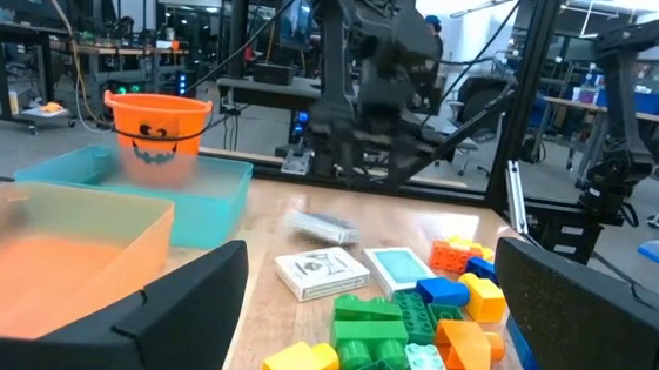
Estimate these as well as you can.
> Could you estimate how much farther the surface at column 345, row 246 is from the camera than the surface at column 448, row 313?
Approx. 153 millimeters.
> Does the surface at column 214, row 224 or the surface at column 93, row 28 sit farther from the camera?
The surface at column 93, row 28.
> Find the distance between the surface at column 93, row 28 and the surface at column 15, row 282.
Approx. 4396 millimeters.
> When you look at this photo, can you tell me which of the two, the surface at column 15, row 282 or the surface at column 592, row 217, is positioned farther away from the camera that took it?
The surface at column 592, row 217.
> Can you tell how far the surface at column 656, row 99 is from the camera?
Approx. 3480 millimeters.
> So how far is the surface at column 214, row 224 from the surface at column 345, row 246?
Approx. 180 millimeters.
